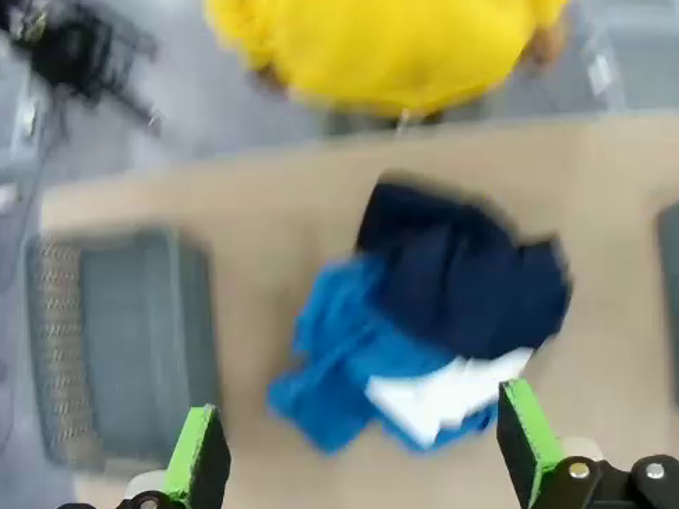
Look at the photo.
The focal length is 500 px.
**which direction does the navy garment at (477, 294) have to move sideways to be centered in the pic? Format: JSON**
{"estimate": "left"}

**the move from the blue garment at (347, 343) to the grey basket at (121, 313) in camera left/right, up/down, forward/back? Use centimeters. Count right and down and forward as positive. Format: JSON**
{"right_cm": -31.3, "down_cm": -0.7, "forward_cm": 13.7}

